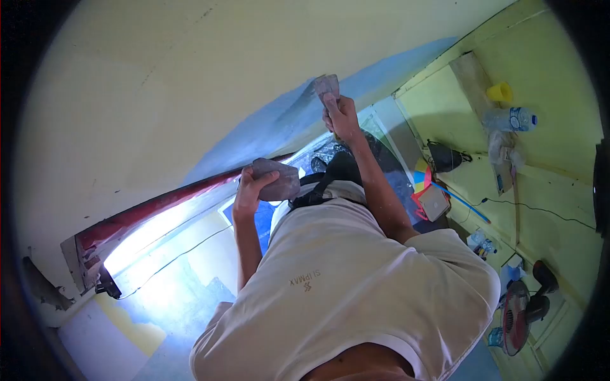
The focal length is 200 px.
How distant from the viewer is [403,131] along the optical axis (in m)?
1.849

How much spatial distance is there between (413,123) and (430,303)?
198.5 cm

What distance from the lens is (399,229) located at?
15.51 inches

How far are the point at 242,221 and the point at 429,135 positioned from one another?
65.64 inches

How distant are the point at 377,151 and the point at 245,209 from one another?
6.106ft

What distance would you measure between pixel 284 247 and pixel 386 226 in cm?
23.9

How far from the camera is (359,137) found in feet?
1.319

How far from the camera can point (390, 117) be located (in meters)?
1.855

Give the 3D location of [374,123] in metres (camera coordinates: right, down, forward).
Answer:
(0.660, -0.685, 1.894)

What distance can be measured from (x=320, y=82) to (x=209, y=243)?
275.4 centimetres

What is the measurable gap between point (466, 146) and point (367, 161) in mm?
1060

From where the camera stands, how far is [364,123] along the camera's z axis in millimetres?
1889

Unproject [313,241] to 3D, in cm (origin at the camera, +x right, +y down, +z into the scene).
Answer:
(0.3, 7.9, 28.7)

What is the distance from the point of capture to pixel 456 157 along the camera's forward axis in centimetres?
112.2

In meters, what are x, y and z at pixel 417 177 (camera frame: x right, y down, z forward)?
(1.151, -0.129, 1.894)

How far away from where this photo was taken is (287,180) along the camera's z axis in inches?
16.32

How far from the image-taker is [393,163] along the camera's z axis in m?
1.966

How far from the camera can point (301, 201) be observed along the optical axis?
450 millimetres
